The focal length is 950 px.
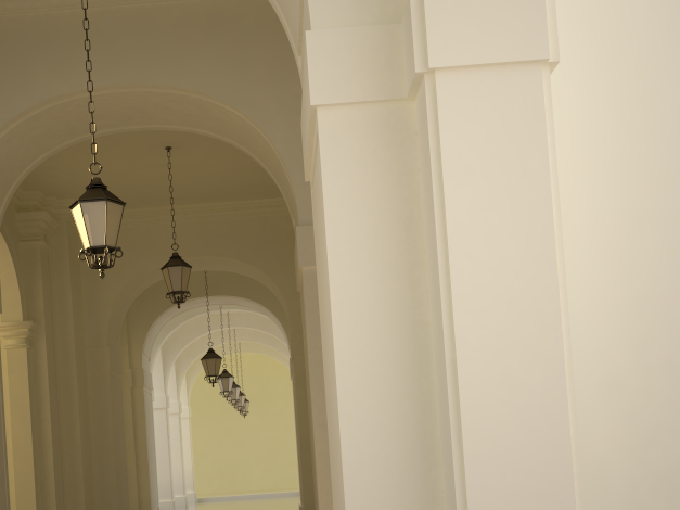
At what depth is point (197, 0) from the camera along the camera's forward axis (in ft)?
34.5

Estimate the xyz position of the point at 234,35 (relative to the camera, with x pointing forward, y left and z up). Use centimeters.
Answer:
(1045, 112, 225)

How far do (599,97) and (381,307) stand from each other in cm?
277

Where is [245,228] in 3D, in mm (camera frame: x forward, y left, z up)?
(18748, 1836, 502)

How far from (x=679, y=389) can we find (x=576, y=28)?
8.67ft

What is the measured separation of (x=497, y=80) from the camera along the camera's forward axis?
525 cm

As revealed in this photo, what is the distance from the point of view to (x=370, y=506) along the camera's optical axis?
202 inches

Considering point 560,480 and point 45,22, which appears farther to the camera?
point 45,22

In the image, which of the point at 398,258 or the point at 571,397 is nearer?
the point at 571,397

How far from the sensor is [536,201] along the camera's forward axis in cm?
513

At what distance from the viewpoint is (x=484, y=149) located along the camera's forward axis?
517 centimetres

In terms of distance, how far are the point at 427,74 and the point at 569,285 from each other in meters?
2.30

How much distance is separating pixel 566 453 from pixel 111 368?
1440 cm

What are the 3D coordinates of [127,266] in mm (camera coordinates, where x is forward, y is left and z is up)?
(18466, 4125, -205)

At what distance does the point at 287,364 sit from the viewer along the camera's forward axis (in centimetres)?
3941

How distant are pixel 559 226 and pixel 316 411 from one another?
5.04 m

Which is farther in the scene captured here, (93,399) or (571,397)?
(93,399)

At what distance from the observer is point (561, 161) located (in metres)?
7.08

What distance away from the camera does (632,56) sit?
7.27 m

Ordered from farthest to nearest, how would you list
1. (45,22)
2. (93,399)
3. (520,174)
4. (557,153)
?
(93,399) > (45,22) > (557,153) > (520,174)

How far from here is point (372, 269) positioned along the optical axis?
17.8ft

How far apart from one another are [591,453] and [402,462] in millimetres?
2044

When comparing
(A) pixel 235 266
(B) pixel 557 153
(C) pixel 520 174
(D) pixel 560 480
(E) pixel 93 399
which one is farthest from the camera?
(A) pixel 235 266
